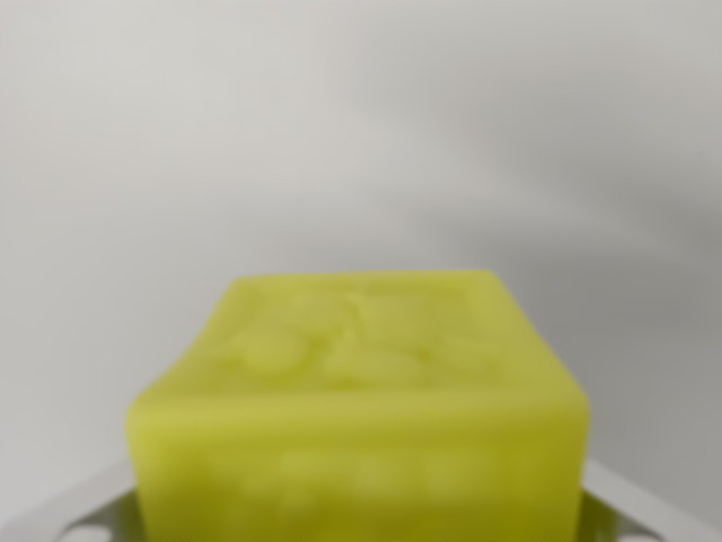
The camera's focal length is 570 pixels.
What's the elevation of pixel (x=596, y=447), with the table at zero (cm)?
0.0
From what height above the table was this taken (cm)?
24.2
